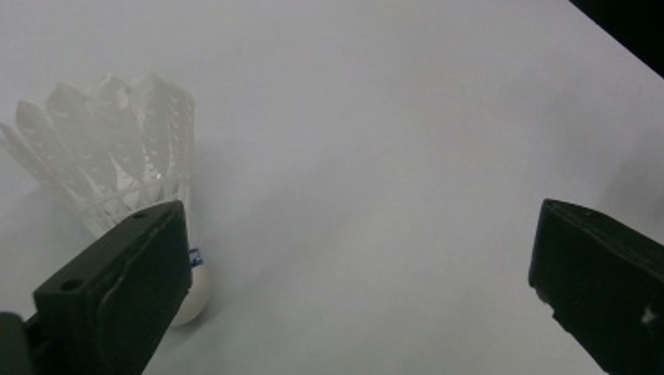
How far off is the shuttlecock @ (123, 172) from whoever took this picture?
about 11.8 centimetres
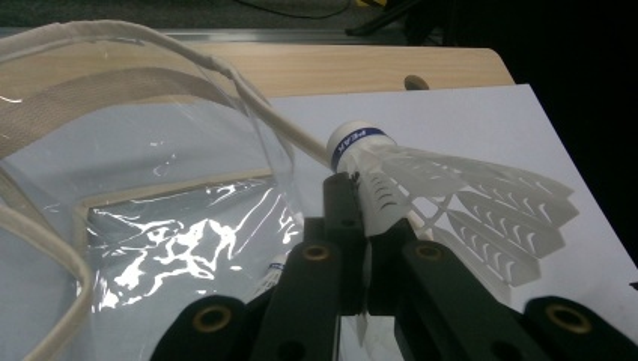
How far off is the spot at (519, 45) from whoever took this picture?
about 110.6 centimetres
